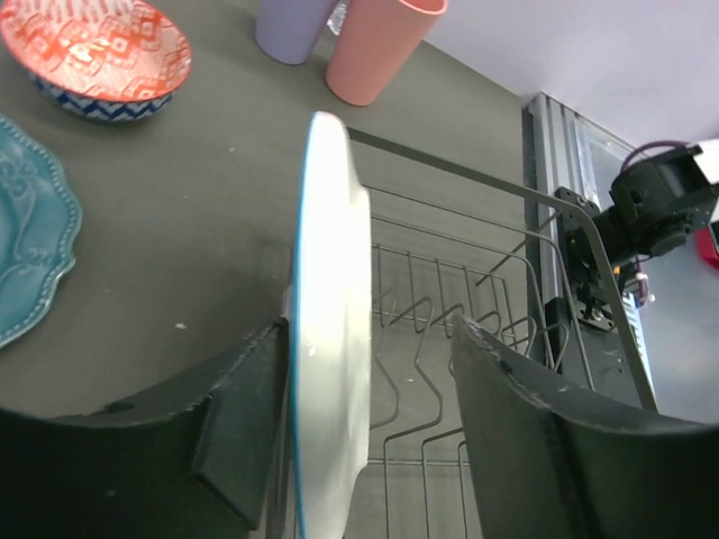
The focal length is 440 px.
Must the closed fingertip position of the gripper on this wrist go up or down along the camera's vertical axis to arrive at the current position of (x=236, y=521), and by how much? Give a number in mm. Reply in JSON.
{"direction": "down", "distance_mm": 34}

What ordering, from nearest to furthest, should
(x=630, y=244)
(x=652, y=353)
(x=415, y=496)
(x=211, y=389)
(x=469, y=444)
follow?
(x=211, y=389)
(x=469, y=444)
(x=415, y=496)
(x=630, y=244)
(x=652, y=353)

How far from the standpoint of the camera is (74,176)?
1.023 feet

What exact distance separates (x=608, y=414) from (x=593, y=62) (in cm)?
73.0

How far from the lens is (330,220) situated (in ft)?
0.46

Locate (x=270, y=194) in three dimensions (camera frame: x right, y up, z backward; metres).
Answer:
(-0.082, 0.065, -0.379)

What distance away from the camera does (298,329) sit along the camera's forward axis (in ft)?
0.42

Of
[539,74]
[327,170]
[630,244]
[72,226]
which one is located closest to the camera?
[327,170]

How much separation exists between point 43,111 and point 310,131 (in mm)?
284

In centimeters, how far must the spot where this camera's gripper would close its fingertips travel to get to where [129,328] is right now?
20.3

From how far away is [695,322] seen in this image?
0.58 meters

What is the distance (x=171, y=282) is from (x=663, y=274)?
62.6cm

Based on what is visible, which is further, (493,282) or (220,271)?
(493,282)

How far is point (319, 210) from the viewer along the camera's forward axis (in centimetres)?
14.0

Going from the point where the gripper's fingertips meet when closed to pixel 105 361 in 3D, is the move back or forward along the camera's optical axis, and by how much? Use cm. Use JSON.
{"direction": "forward", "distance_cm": 11.7}

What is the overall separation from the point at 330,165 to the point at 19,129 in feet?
0.86

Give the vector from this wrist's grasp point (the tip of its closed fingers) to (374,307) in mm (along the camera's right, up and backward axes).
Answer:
(7, -12, -221)

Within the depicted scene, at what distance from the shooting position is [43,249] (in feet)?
0.87

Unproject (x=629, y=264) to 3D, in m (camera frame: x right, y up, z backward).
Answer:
(0.338, 0.007, -0.557)

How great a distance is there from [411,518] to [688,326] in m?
0.49

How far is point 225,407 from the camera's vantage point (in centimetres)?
8.5

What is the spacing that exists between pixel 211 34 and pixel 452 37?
1.186 feet

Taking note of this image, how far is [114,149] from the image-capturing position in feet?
1.10

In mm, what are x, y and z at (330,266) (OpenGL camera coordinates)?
(-11, 1, -136)

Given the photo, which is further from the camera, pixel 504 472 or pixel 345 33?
pixel 345 33

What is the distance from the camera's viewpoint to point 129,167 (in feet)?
1.09

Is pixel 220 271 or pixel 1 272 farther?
pixel 220 271
